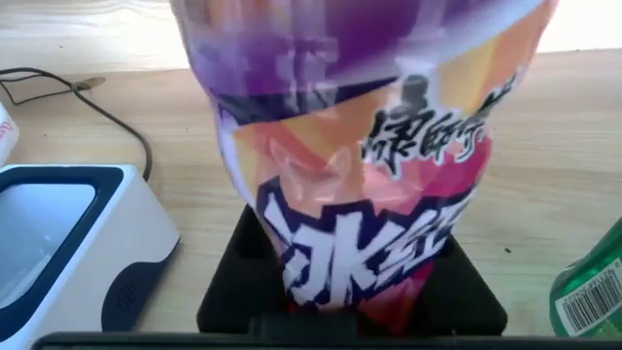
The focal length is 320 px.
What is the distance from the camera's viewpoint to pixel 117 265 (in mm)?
154

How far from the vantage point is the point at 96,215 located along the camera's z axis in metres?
0.150

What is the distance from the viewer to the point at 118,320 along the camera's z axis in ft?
0.510

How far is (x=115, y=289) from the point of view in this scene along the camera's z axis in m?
0.152

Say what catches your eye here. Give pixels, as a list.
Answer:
- bottle [360,166]
- scanner [58,242]

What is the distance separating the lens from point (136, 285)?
167 mm
